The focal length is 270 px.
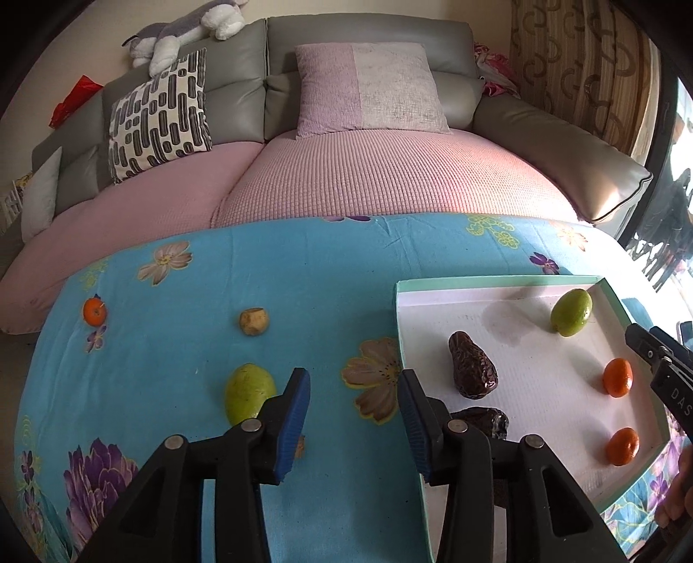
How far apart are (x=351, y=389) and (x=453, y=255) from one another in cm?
18.6

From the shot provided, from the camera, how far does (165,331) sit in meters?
0.221

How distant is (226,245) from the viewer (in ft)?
0.971

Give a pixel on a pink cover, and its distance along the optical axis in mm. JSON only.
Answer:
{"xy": [347, 173], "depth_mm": 405}

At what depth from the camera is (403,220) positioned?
322mm

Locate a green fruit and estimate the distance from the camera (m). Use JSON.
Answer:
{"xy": [571, 312], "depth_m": 0.194}

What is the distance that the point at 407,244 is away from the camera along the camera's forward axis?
290mm

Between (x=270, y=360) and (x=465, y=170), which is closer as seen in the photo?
(x=270, y=360)

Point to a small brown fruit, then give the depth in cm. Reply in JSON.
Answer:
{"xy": [254, 321], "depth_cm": 21.2}

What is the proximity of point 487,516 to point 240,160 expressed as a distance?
767mm

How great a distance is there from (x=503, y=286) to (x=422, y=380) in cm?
12.6

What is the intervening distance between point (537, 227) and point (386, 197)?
243 mm

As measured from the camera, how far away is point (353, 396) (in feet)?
0.623

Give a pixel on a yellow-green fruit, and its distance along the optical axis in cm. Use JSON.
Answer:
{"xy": [248, 392], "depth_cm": 16.2}

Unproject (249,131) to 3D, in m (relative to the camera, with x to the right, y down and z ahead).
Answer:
(-0.329, -0.567, 0.681)

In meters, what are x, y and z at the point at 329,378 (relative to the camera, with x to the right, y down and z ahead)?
(-0.016, 0.056, 0.199)

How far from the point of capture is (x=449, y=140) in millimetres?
521

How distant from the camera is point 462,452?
0.064 m

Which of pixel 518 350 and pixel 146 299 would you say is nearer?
pixel 518 350

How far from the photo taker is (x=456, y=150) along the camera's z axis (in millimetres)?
467

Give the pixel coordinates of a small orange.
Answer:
(94, 311)

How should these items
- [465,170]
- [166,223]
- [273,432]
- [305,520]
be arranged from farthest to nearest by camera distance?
[465,170] → [166,223] → [305,520] → [273,432]
